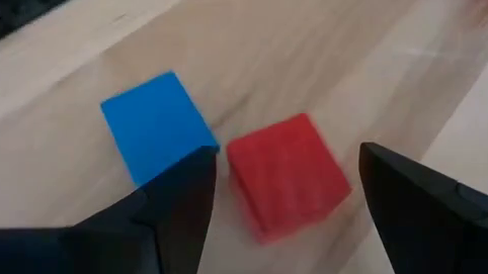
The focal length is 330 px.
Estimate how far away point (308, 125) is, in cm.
10.6
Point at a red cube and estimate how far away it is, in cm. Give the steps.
Position in the image: (289, 171)
Endpoints: (267, 126), (308, 225)
Span in the image = √((308 − 267)² + (225 − 126)²) = 107 px
True span ≈ 3.2 cm
Distance = focal length × true span / span in the image = 330 × 3.2 / 107 = 9.9 cm
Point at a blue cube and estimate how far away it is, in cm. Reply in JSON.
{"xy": [160, 125], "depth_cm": 11.4}
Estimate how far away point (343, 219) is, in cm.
12.1
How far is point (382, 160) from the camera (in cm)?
8.9
